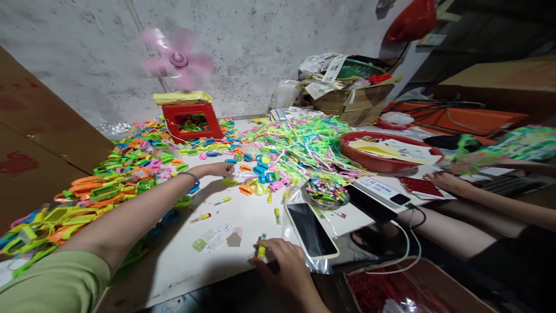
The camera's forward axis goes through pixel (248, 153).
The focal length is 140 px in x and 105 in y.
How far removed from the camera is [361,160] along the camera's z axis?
1.992 feet

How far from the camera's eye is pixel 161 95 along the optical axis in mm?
680

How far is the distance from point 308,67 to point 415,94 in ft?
4.878

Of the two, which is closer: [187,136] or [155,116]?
[187,136]

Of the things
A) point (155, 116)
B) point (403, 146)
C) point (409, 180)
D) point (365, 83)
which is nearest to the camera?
point (409, 180)

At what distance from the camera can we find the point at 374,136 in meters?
0.706

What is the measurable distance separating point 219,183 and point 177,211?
17.8 centimetres

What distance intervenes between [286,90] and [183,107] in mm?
785

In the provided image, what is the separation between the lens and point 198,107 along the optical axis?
714 millimetres

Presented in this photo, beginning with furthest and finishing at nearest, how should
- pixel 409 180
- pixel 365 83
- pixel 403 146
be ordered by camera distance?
pixel 365 83
pixel 403 146
pixel 409 180

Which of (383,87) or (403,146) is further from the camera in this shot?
(383,87)

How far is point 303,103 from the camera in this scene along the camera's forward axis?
111.5 cm

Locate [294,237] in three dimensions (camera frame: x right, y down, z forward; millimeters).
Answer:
(121, 293, 357)

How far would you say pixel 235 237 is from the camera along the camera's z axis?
1.202ft

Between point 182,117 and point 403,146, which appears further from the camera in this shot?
point 182,117

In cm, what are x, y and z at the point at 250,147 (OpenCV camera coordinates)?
(1.0, -5.3, 74.5)

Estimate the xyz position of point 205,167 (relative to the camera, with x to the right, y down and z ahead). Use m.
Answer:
(-0.118, 0.047, 0.370)

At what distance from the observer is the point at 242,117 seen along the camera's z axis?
130.2cm

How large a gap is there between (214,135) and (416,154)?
94.6cm

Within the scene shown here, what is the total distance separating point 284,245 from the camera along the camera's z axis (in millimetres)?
276

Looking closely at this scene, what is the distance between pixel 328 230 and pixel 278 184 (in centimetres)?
21.8

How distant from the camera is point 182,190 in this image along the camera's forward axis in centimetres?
30.1

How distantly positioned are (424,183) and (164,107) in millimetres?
1198
